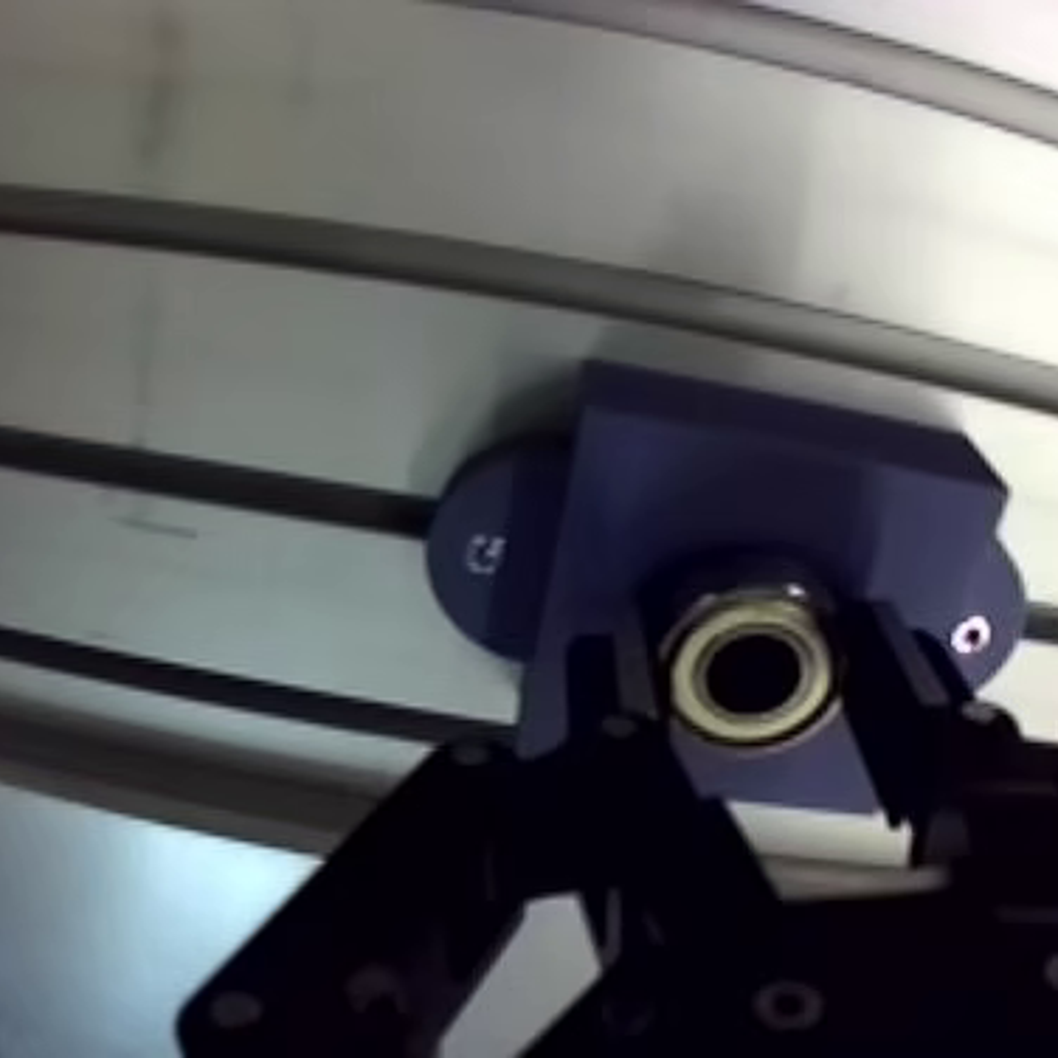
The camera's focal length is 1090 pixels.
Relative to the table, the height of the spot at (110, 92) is 0.0 cm.
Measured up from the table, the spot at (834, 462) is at 2.5 cm.
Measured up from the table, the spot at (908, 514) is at 2.5 cm.
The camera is 18.3 cm above the table.
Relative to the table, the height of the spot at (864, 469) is 2.5 cm.
